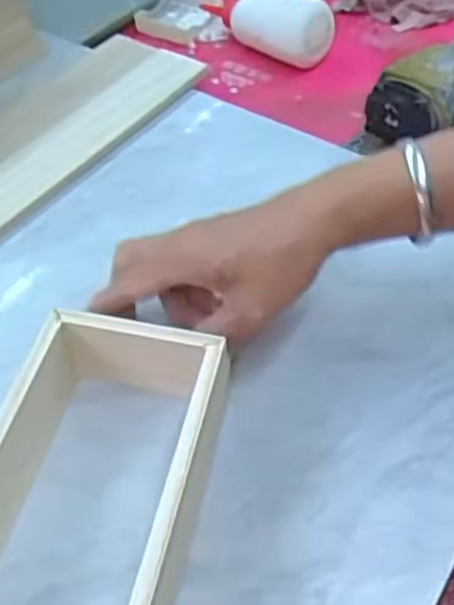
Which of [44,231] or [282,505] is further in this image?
[44,231]

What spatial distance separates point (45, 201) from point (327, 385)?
255mm

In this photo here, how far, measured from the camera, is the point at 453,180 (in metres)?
0.366

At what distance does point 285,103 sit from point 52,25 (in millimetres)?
379

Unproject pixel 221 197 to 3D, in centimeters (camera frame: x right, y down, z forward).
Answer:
(-0.5, -8.3, 54.0)

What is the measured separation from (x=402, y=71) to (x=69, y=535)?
1.339 ft

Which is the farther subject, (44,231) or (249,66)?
(249,66)

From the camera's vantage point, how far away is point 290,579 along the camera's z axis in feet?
1.169

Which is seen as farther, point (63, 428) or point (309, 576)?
point (63, 428)

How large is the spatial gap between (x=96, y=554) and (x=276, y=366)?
0.145m

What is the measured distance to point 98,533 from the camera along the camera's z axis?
1.229 ft

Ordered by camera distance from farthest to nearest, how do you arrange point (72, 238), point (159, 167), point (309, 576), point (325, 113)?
point (325, 113), point (159, 167), point (72, 238), point (309, 576)

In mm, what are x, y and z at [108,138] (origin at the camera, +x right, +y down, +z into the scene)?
(-101, -140, 579)

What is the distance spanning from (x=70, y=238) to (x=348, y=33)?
1.265ft

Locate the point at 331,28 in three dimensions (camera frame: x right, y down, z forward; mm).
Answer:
(103, -268, 651)

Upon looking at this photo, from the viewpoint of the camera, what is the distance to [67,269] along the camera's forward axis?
48.6 centimetres

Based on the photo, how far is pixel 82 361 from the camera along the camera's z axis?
414 millimetres

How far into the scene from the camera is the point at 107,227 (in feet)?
1.683

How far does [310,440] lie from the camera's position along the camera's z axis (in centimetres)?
40.2

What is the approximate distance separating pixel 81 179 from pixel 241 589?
32.5 cm

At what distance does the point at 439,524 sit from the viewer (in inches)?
14.46

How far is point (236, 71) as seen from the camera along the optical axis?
0.671 meters

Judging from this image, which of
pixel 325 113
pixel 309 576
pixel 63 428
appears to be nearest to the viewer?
pixel 309 576
